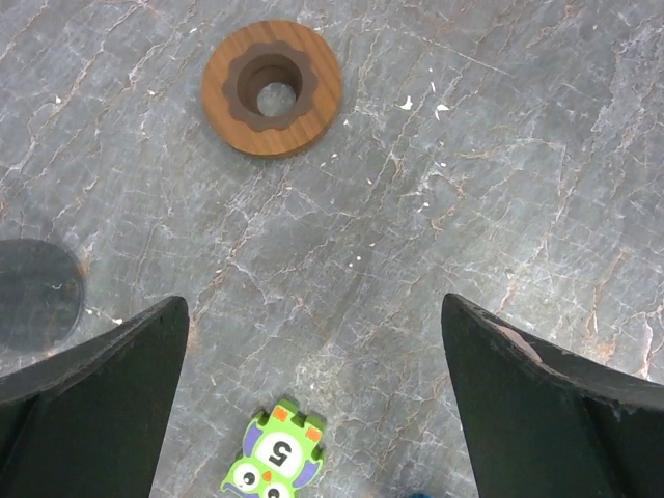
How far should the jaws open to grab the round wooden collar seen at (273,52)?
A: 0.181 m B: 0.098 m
B
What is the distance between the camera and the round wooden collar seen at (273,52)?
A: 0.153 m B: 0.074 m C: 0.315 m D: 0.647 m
C
